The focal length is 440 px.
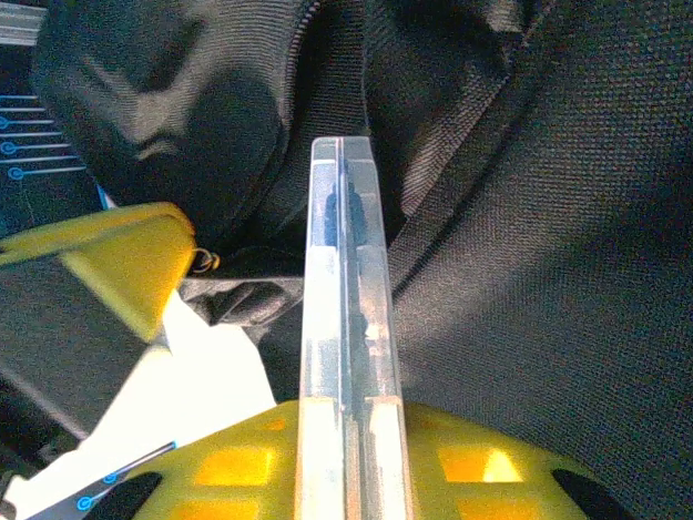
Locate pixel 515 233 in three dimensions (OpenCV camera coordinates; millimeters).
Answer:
(45, -7, 117)

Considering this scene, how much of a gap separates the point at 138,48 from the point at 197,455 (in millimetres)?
162

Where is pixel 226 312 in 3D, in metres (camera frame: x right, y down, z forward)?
(-0.064, 0.028, 0.232)

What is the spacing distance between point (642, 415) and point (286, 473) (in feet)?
0.314

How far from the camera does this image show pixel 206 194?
20.6 cm

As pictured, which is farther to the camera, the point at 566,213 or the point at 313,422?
the point at 566,213

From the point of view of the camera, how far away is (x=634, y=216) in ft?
0.320

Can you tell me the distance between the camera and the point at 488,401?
0.477 ft

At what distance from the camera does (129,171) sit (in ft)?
0.712

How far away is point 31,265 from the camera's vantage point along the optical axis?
0.383ft

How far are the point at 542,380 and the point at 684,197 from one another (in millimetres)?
63

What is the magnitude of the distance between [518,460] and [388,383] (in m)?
0.024

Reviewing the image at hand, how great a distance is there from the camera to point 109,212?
17.1 centimetres

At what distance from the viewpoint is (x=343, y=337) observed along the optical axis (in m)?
0.072

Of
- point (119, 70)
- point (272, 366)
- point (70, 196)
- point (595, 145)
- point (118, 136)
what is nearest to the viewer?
point (595, 145)

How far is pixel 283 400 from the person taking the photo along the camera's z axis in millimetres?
243

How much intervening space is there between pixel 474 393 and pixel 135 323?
113 mm

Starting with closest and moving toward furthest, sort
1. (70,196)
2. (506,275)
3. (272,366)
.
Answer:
(506,275) < (272,366) < (70,196)

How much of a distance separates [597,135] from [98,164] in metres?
0.222

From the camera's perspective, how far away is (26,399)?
128 millimetres

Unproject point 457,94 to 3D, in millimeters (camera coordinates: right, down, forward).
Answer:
(29, -43, 112)

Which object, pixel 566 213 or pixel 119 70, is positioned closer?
pixel 566 213

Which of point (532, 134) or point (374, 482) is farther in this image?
point (532, 134)
